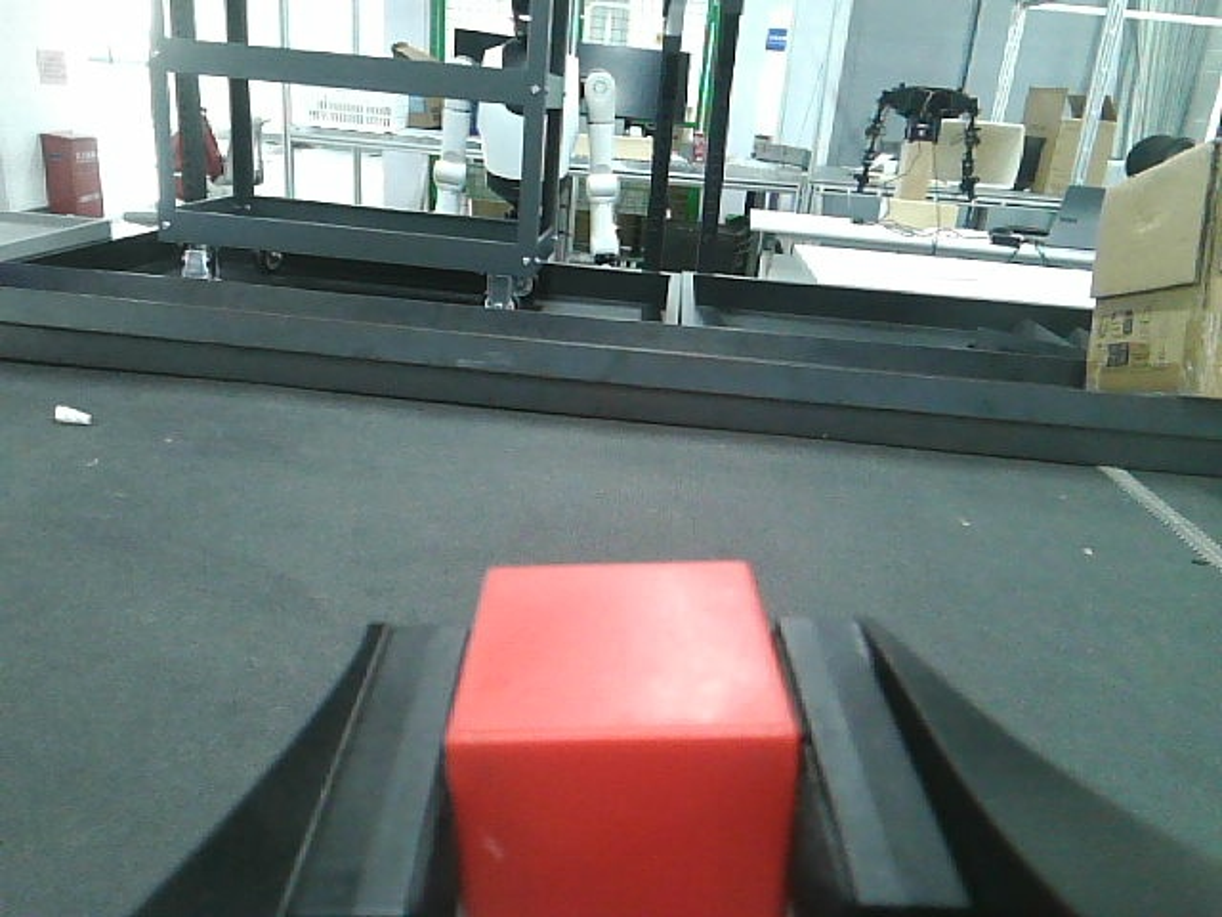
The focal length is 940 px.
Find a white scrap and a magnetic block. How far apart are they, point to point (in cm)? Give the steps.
White scrap: pixel (71, 415), depth: about 87.9 cm
Magnetic block: pixel (625, 755), depth: about 8.8 cm
Difference in the image plane: about 50.0 cm
Depth difference = 87.9 - 8.8 = 79.1 cm
Total distance = sqrt(difference in the image plane^2 + depth difference^2) = sqrt(50.0^2 + 79.1^2) = 93.6 cm
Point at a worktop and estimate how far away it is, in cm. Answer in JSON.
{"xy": [955, 516], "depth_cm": 82.5}
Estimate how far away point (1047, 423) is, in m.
0.95
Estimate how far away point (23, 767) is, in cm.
46.1
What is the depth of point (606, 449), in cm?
91.5
